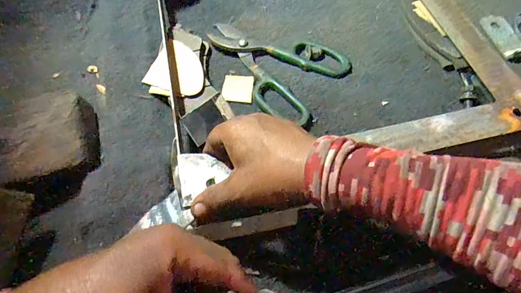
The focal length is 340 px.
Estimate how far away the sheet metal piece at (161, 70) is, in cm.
44.1
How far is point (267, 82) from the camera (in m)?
0.455
